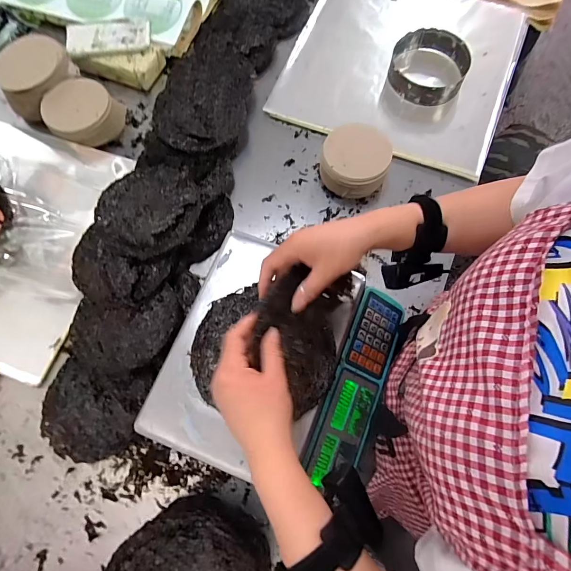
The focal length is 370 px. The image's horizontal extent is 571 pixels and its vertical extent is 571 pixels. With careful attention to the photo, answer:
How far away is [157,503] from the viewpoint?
609 millimetres

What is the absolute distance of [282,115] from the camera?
0.845 meters

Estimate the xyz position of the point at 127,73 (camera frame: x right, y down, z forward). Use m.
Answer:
(-0.360, -0.486, 0.855)

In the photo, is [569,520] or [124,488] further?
[124,488]

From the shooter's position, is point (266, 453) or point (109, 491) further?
point (109, 491)

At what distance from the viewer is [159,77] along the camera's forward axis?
34.69 inches

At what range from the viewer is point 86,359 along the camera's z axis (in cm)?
65.8

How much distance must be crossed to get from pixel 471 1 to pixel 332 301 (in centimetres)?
96.7

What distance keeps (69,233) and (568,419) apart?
2.653ft

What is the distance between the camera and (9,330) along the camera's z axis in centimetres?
69.1

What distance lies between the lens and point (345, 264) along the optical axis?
1.271ft

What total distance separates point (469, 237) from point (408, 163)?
1.482 ft

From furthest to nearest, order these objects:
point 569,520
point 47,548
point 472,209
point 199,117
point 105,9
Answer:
point 105,9 → point 199,117 → point 47,548 → point 472,209 → point 569,520

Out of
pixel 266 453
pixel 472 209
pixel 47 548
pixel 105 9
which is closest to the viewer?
pixel 266 453

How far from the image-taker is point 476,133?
0.805 m

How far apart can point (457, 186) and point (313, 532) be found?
72.5 cm

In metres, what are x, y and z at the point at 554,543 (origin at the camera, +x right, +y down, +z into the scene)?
(0.130, 0.125, 0.171)

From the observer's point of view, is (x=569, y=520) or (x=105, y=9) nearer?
(x=569, y=520)

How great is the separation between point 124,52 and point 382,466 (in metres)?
0.982

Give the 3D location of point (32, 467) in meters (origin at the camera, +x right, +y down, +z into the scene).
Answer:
(-0.435, 0.313, 0.640)

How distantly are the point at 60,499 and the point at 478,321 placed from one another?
28.19 inches

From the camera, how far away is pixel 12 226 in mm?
717

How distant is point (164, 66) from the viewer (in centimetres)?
87.6
